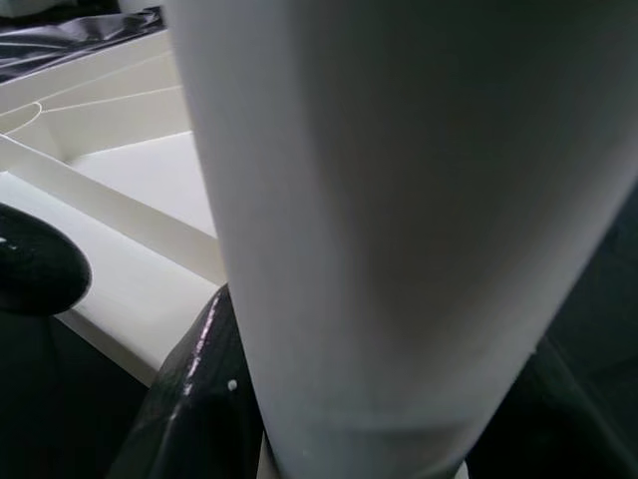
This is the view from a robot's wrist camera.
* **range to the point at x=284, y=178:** 5.2 centimeters
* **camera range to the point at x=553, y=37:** 4.0 centimeters
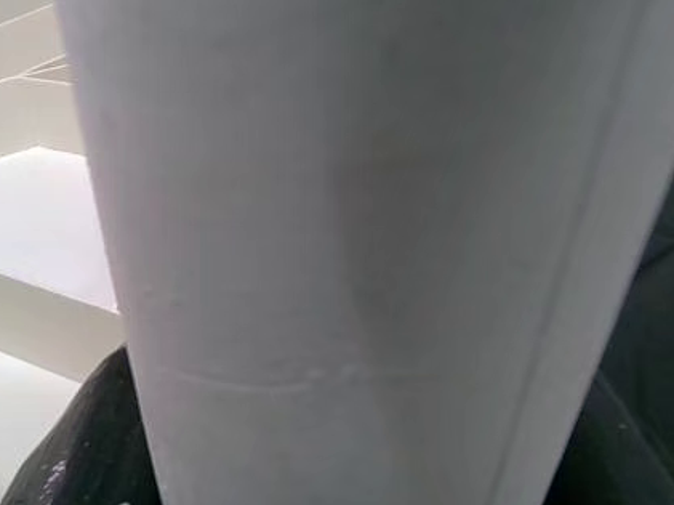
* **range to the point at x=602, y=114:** 5.1 centimeters
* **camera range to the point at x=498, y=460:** 5.4 centimeters
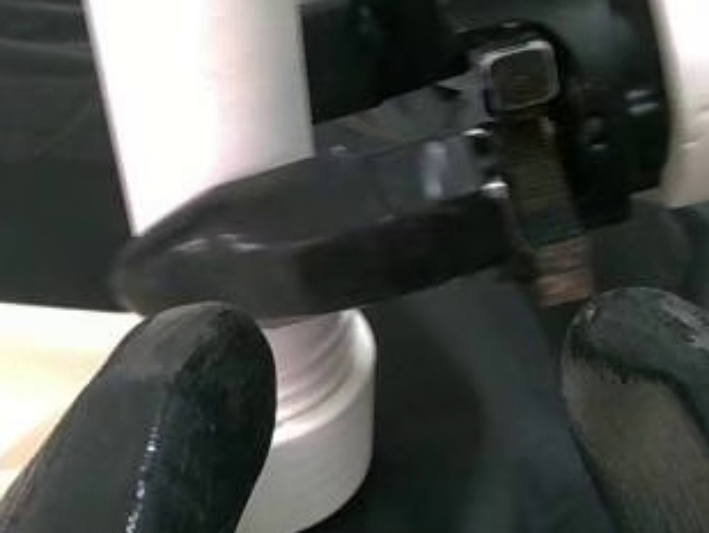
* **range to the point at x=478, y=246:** 14.3 centimeters
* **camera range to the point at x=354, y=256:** 14.0 centimeters
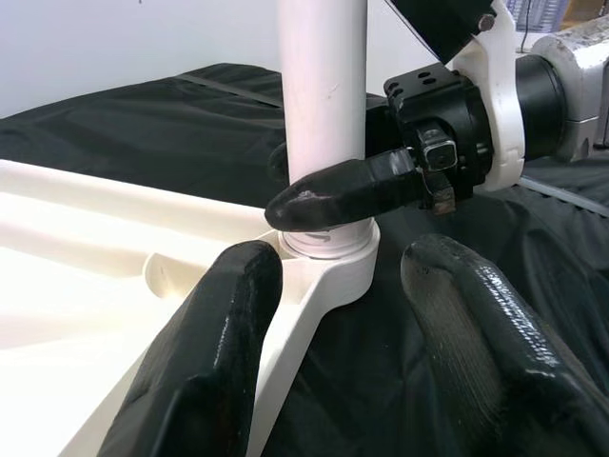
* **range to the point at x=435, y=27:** 14.6 centimeters
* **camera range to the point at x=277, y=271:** 9.7 centimeters
